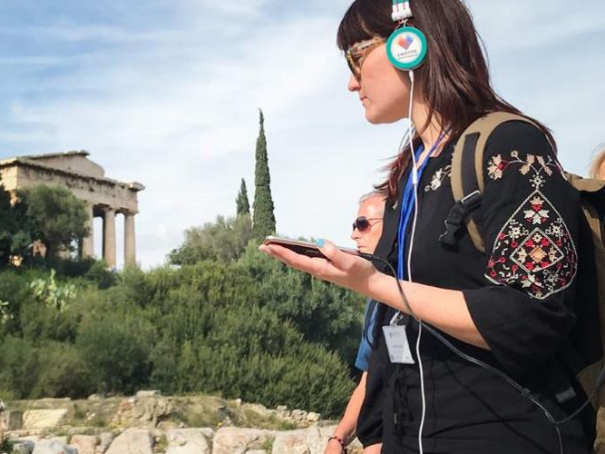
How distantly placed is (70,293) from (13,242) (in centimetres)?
586

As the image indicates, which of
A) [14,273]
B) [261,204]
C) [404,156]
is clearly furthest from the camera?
[261,204]

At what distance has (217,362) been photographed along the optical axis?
60.0ft

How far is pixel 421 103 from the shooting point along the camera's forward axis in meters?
1.69

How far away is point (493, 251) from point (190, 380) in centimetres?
1744

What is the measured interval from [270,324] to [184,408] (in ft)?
19.1

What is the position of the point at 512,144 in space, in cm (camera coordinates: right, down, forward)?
(37, -15, 144)

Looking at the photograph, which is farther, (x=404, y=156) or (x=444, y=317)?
(x=404, y=156)

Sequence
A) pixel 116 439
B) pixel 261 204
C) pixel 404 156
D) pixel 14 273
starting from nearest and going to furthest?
pixel 404 156
pixel 116 439
pixel 14 273
pixel 261 204

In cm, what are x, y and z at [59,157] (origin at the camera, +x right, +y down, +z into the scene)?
(-1296, -370, 4314)

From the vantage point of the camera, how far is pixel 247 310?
2029cm

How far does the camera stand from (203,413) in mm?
15055

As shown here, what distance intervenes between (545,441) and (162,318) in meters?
19.3

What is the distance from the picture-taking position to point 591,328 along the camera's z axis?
146cm

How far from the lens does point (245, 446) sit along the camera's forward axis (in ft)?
32.4

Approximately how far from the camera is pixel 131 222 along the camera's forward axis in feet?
160

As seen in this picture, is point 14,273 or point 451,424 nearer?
point 451,424

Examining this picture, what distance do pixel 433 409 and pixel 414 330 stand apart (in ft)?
0.52

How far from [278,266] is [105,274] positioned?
42.4ft

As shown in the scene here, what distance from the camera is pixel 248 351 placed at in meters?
19.4

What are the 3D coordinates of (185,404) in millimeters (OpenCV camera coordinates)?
(-2166, 3283, 14984)

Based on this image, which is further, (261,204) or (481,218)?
(261,204)

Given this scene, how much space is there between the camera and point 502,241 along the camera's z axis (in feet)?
4.55
